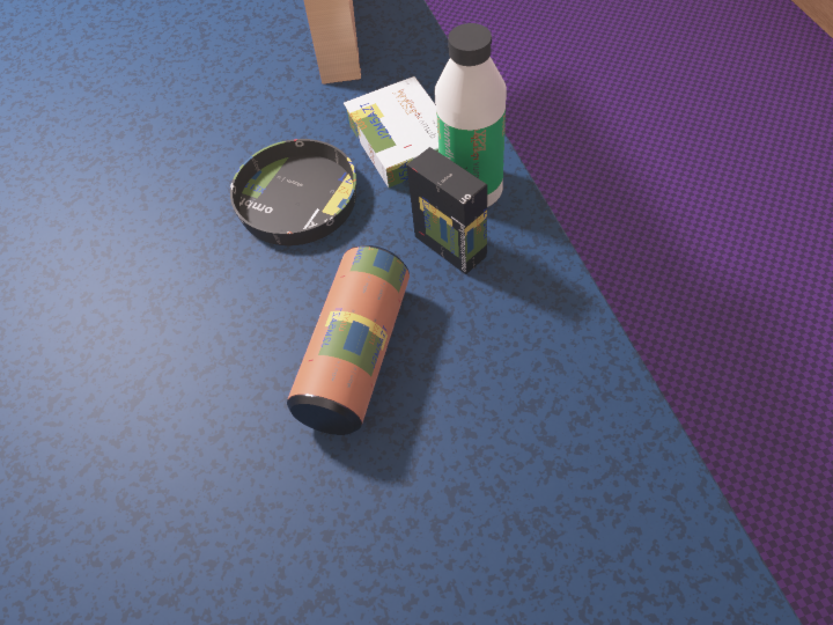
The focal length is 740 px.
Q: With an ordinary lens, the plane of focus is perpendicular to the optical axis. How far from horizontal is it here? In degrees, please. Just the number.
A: 33
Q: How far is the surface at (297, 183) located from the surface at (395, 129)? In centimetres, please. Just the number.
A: 9.8
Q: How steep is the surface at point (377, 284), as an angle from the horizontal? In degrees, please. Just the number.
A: 29
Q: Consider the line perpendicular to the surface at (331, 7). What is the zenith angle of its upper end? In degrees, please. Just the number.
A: 90
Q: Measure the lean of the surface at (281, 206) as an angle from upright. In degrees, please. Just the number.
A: 90
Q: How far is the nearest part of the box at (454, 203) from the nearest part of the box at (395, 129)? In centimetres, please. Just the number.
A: 5.2
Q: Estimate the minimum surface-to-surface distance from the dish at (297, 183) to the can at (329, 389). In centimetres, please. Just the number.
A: 5.1
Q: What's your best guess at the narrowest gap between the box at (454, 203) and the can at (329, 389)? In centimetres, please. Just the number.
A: 4.0
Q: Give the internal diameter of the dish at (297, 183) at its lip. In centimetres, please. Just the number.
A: 10.4
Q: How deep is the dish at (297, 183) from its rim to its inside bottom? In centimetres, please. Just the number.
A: 1.6
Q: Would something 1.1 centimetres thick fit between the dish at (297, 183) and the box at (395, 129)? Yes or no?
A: Yes.
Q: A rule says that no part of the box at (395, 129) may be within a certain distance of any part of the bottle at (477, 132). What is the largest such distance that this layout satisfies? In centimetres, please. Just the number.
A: 0.7
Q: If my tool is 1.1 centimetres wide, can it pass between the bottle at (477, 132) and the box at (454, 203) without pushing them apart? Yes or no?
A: Yes.
